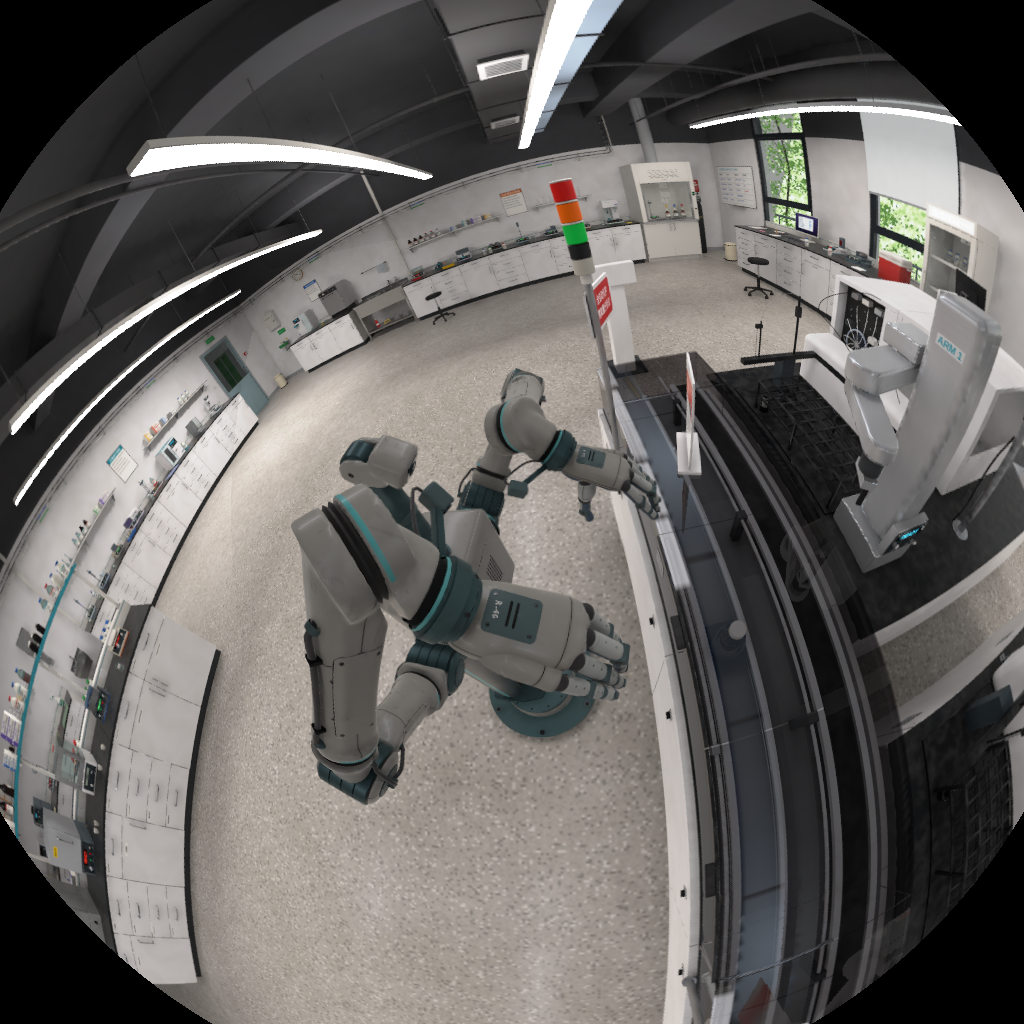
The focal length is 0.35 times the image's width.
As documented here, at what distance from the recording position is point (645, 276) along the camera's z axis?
16.217 ft

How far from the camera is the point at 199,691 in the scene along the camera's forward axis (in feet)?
6.40

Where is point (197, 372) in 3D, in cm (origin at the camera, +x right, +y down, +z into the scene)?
(-665.5, -295.2, 507.8)

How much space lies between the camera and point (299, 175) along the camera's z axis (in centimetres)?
327.9

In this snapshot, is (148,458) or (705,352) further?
(148,458)

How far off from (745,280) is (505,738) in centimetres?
671.6

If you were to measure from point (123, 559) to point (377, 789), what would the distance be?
606.1cm

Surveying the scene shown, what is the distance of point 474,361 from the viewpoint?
420.8 cm

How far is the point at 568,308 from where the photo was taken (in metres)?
4.62

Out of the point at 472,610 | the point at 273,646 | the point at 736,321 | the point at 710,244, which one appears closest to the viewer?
the point at 472,610

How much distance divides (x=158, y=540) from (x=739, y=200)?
1180.1 cm

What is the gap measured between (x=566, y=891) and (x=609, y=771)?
633 mm

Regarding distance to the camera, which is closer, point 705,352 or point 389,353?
point 705,352

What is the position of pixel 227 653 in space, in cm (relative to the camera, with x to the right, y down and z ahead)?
(-258.2, 128.4, 234.4)

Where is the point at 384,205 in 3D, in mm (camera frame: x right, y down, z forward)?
(-2579, -6201, 5029)

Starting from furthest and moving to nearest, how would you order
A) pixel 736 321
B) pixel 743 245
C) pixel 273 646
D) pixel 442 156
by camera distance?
pixel 442 156 → pixel 743 245 → pixel 736 321 → pixel 273 646

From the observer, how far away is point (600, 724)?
140.2cm

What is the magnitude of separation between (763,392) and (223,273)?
1062.1 cm

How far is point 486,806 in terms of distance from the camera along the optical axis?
49.97 inches

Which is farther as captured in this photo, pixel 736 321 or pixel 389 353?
pixel 389 353

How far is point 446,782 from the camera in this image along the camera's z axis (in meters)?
1.39

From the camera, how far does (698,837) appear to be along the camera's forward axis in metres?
0.50

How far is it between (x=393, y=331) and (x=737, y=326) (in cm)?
656.4
